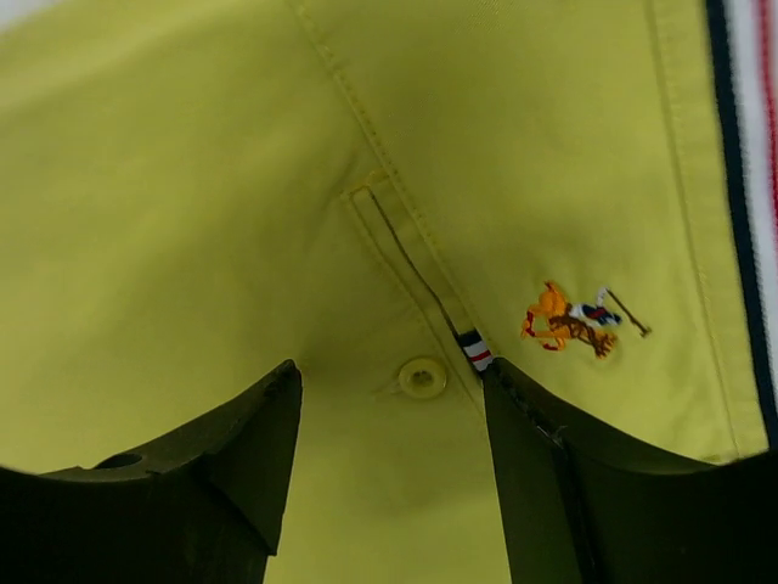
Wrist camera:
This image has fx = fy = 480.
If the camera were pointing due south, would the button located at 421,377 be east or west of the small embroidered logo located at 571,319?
east
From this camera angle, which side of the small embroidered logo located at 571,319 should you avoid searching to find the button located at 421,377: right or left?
right
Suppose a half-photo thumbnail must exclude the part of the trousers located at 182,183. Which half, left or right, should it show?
right
